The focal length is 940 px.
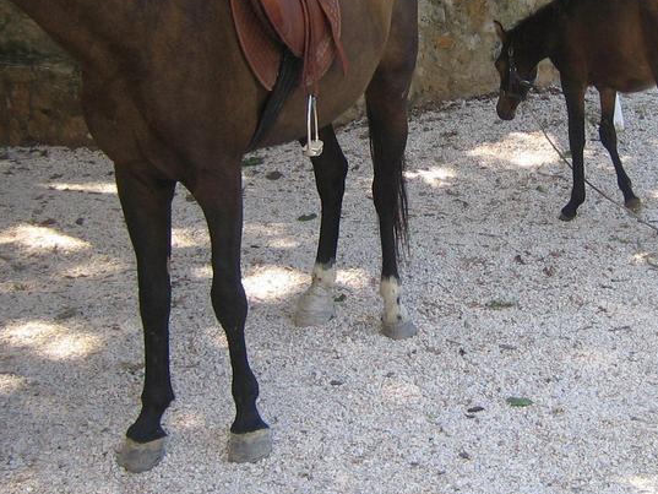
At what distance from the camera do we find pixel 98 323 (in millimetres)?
4435

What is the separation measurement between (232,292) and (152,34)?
89 cm

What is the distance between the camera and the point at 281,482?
3200 mm

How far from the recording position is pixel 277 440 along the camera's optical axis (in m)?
3.44

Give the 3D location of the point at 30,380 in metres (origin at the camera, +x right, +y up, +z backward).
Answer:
(-1.17, -0.52, -3.95)

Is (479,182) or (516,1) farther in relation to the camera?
(516,1)

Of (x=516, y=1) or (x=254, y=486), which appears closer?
(x=254, y=486)

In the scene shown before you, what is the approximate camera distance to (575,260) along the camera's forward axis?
490 centimetres

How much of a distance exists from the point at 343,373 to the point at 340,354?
0.54ft

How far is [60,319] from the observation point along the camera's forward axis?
4.49 m

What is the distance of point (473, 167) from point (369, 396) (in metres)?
3.04

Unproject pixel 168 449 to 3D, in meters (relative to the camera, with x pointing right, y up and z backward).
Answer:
(-0.55, -0.70, -3.44)

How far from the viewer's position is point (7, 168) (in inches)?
270

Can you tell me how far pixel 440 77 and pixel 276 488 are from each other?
16.6ft

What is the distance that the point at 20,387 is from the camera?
3.89 m

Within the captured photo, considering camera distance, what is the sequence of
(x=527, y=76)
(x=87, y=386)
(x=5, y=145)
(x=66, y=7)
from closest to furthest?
(x=66, y=7) < (x=87, y=386) < (x=527, y=76) < (x=5, y=145)

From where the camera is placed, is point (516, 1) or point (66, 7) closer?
point (66, 7)

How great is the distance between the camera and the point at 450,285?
15.4 feet

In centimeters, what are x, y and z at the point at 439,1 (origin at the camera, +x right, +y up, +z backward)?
(88, 197, -737)

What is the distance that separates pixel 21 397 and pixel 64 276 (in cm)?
127

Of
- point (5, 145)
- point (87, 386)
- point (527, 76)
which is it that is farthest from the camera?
point (5, 145)

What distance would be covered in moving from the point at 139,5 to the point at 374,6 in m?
1.20

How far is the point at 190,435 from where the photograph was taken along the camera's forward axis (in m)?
3.51
